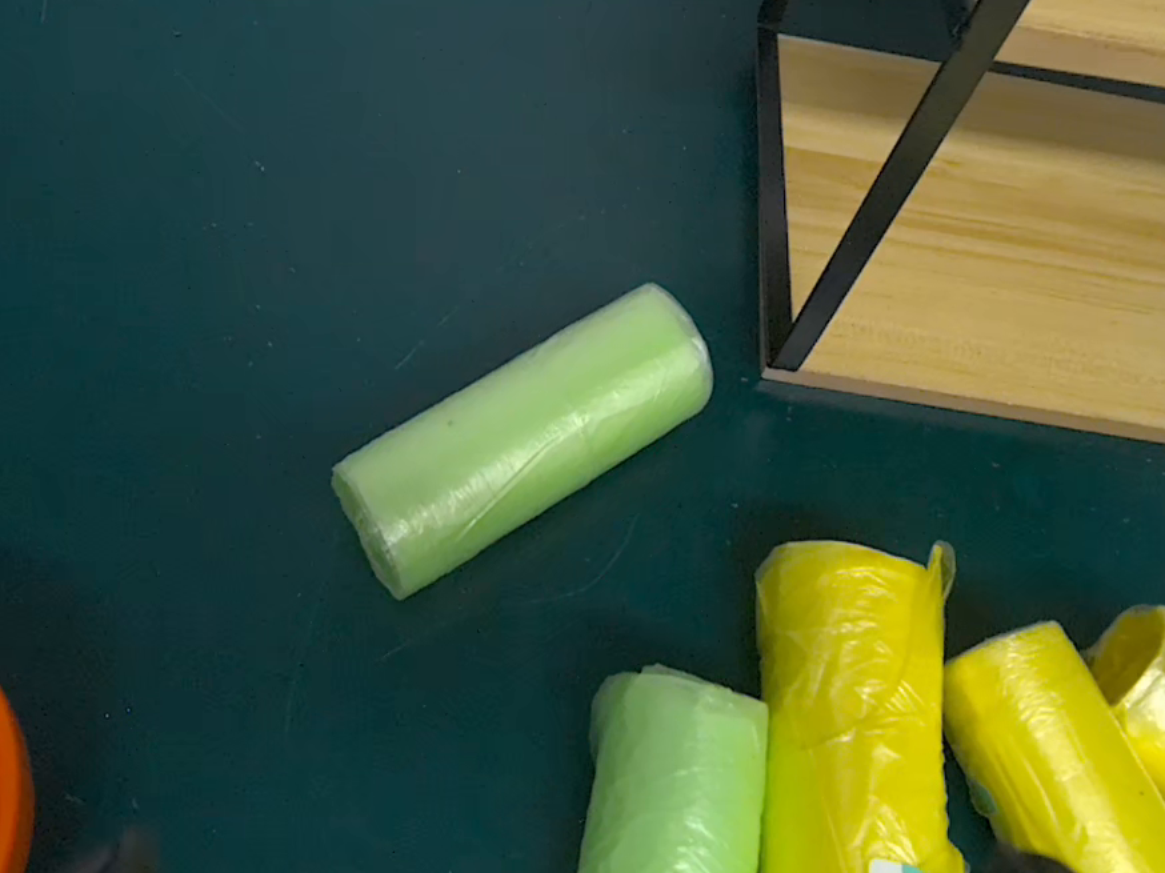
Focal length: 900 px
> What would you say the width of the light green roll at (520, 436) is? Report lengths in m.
0.048 m.
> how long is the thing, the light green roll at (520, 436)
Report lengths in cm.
13.6 cm.
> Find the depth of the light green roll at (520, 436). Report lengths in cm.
30.5 cm.
